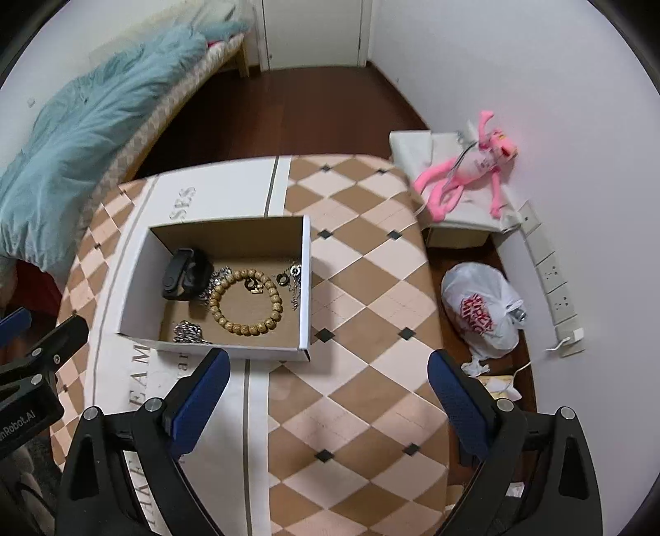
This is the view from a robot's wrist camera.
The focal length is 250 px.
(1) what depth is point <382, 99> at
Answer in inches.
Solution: From where the picture was taken, point <382, 99> is about 52.8 in away.
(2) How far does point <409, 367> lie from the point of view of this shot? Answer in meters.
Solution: Relative to the camera, point <409, 367> sits at a depth of 0.233 m.
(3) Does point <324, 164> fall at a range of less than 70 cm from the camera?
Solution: Yes.
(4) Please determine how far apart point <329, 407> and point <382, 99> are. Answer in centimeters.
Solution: Going straight from point <329, 407> to point <382, 99> covers 176.0 cm.
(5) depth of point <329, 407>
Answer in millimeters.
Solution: The distance between the lens and point <329, 407> is 217 mm.
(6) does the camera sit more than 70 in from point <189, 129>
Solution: No.
